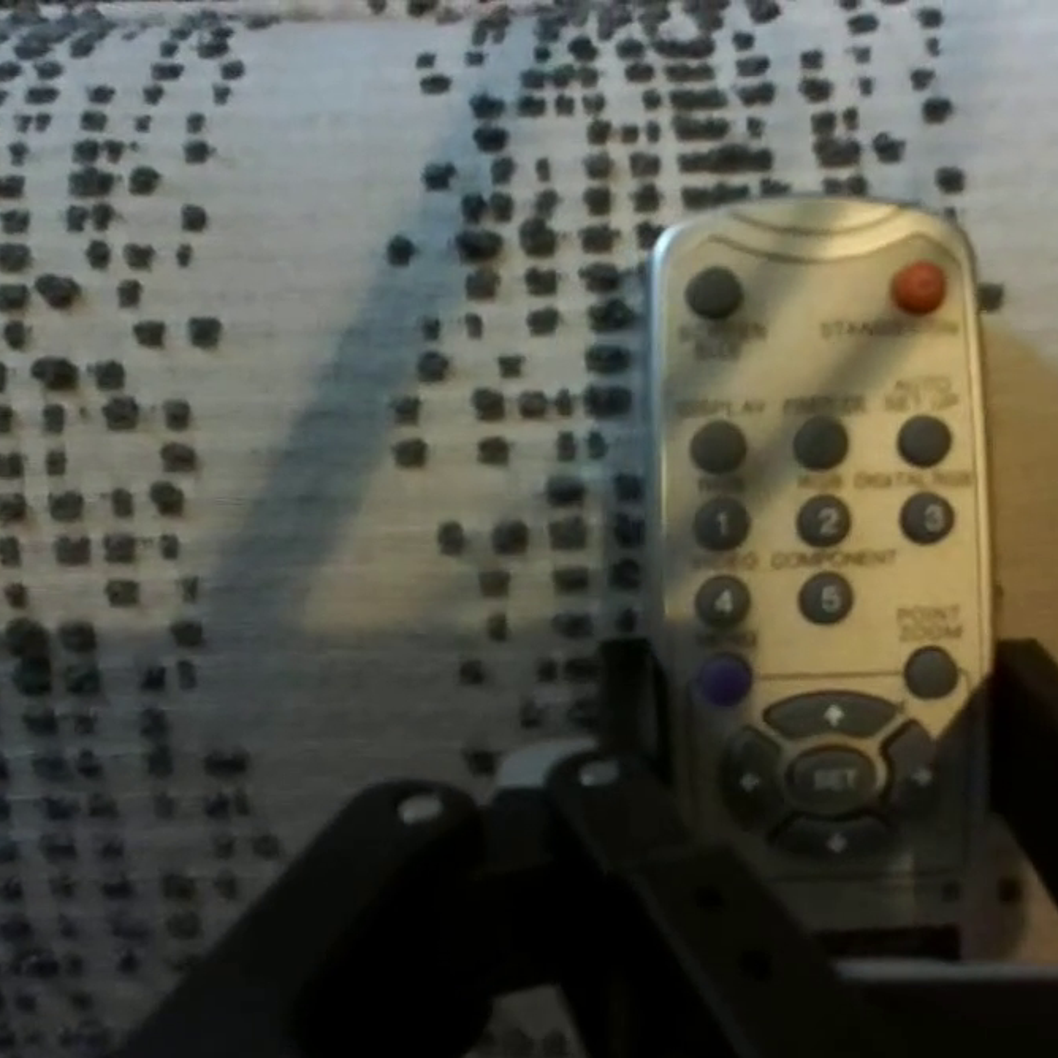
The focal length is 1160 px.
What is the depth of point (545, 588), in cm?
17.3
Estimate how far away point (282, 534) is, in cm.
17.7
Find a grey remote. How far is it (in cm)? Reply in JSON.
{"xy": [821, 548], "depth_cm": 15.4}
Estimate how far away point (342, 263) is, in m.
0.180
